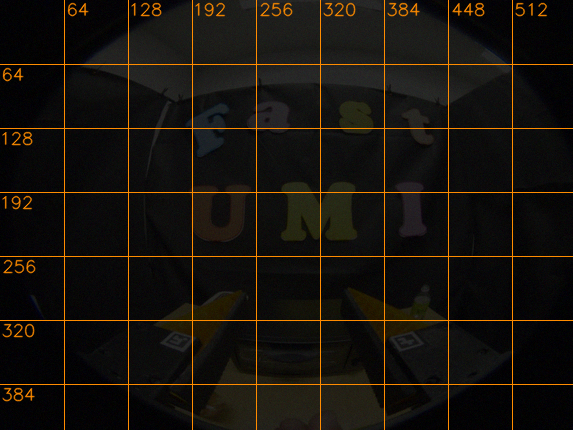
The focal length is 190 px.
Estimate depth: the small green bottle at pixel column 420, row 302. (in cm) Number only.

44.1

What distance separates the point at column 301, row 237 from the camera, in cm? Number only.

83.6

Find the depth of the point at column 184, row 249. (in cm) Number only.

83.3

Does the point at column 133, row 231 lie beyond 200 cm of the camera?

no

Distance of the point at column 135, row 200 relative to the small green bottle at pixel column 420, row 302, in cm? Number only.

135.0

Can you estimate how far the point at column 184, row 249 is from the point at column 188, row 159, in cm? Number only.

54.2

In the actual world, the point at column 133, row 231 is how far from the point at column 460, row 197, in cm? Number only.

179.1

